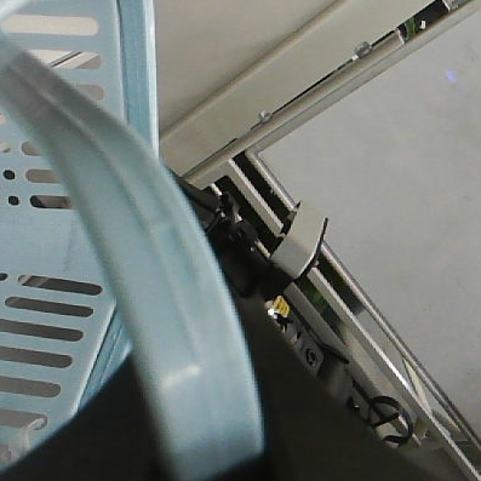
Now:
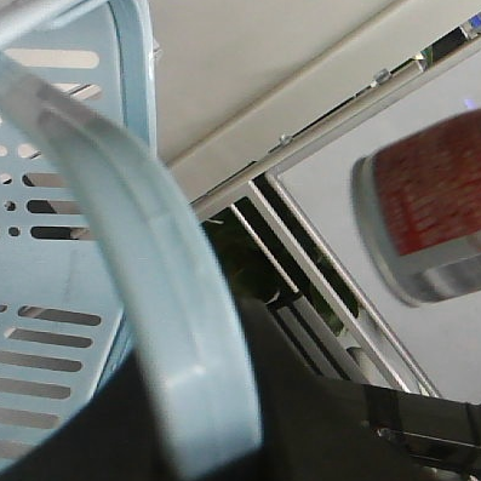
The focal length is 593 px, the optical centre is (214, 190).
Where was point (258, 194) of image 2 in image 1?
[239, 173]
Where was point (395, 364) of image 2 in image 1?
[378, 339]
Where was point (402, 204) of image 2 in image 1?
moved
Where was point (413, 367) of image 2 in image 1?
[397, 342]
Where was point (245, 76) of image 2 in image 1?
[224, 52]
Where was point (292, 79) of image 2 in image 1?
[272, 54]
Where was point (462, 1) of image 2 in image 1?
out of view
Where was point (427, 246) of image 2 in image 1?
moved
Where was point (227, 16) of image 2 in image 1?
out of view
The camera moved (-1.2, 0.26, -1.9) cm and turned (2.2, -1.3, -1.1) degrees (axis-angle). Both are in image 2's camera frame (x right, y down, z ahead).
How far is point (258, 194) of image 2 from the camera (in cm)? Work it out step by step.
Match in image 1: (239, 173)
Lens distortion: small
Without the rotation = (239, 173) rotated by (-2.2, 1.3, 1.1) degrees = (253, 196)
Disparity in x = 253 - 258 = -5 px, too small to triangulate
Depth by eye: about 106.6 cm
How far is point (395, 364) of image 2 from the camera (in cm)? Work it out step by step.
Match in image 1: (378, 339)
Lens distortion: small
Without the rotation = (378, 339) rotated by (-2.2, 1.3, 1.1) degrees = (391, 368)
Disparity in x = 391 - 395 = -4 px, too small to triangulate
Depth by eye: about 108.1 cm
